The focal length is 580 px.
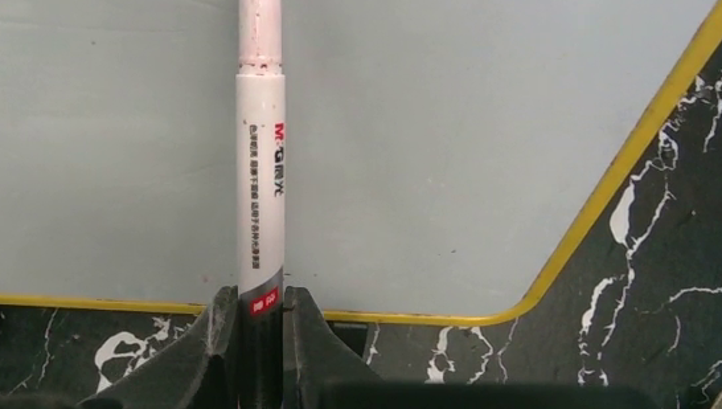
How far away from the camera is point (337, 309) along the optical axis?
0.215m

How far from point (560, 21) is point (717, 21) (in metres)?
0.033

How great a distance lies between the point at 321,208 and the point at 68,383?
143 millimetres

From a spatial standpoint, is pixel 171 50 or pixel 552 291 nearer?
pixel 171 50

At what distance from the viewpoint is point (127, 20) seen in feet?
0.407

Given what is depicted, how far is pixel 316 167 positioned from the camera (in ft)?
0.526

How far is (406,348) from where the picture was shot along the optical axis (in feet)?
0.807

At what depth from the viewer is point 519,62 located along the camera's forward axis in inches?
5.42

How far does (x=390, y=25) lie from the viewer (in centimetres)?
12.9

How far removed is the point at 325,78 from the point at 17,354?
18.5 centimetres

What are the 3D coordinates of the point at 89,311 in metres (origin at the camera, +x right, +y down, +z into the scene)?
(-0.115, 0.045, 0.229)

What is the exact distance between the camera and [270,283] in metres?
0.125

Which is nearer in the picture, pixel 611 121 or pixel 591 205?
pixel 611 121

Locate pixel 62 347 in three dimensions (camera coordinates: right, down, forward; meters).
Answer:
(-0.126, 0.060, 0.226)

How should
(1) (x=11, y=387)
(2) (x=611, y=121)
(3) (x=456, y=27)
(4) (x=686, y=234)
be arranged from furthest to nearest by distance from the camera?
(4) (x=686, y=234), (1) (x=11, y=387), (2) (x=611, y=121), (3) (x=456, y=27)

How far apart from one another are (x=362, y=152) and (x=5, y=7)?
92 mm

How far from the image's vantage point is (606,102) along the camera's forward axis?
147 mm

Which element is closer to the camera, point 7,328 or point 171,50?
point 171,50

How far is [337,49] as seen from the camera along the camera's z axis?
0.132 m

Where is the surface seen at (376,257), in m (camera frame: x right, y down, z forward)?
(0.004, 0.018, 0.192)

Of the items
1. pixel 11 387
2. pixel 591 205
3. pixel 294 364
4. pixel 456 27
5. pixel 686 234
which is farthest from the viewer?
pixel 686 234
